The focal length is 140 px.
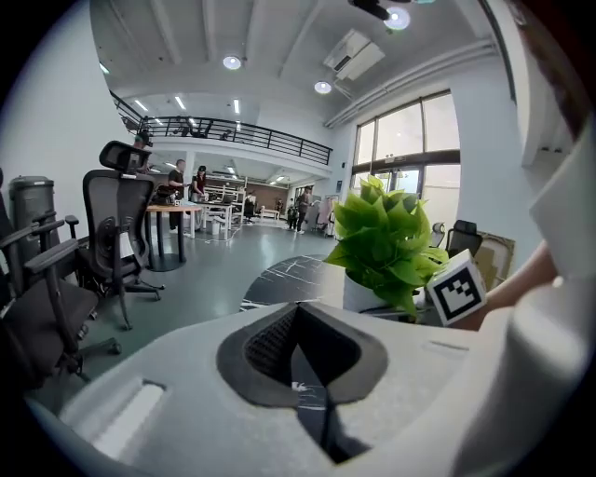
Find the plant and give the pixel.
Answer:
[387,247]

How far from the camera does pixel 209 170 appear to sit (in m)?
5.715

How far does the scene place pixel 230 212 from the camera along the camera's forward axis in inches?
139.63

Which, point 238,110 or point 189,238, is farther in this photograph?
point 238,110

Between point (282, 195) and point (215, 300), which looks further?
point (282, 195)

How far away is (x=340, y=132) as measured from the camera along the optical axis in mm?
4801

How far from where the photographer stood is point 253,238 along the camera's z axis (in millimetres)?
3308

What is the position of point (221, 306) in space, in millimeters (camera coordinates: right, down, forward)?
(-679, 626, 1078)

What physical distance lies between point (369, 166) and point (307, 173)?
8.278ft

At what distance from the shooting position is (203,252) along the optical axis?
205.6 centimetres

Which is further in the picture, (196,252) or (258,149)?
(258,149)

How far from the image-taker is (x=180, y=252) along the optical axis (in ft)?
5.101

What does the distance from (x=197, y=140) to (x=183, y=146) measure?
1.725ft

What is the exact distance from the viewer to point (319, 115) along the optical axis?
4.710 metres

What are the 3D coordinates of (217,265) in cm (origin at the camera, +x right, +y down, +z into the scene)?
(-110.0, 40.5, 174.7)

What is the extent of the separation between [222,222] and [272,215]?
289.9 centimetres

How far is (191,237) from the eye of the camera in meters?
2.552

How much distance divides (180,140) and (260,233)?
4.096 m
